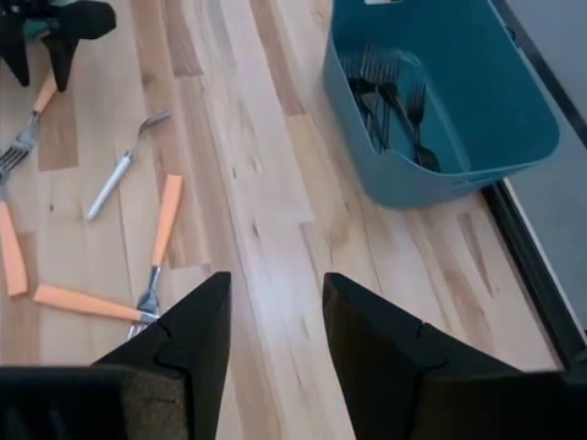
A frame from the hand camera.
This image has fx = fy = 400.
the orange utensil handle at (69, 300) from fingertips, gripper axes ... left: 7.4 inches, down: 6.4 inches, forward: 10.1 inches
forward distance from the jaw tips along the gripper's pointing direction to the orange-handled fork at (171, 193) ... 13.7 inches
the orange-handled fork at (171, 193) side relative to gripper (left/right) ... left
